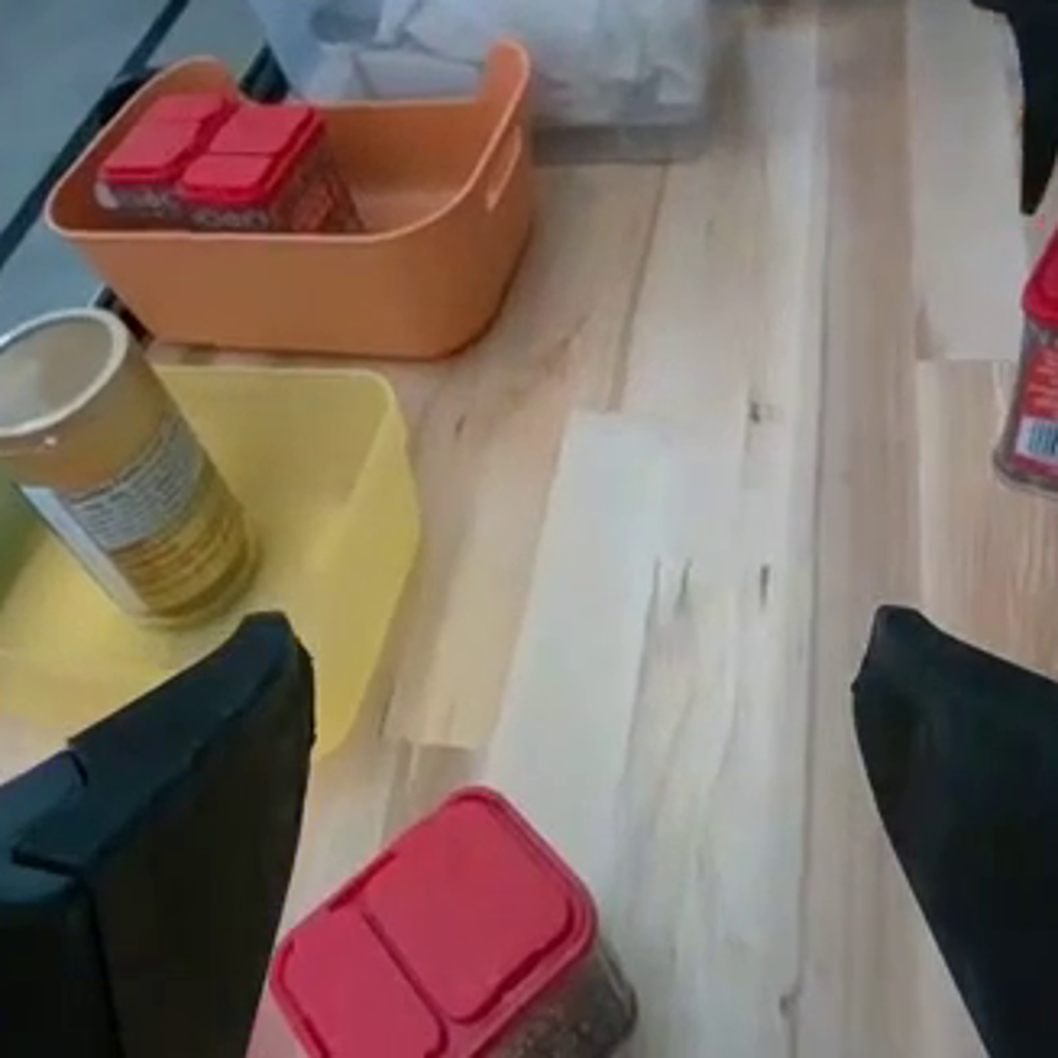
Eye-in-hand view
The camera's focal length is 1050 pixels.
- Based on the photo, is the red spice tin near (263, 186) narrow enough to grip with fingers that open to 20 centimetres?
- Yes
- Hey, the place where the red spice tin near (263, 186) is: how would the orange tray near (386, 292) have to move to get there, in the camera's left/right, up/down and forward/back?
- Left by 5.1 centimetres, then up by 4.5 centimetres, then forward by 0.2 centimetres
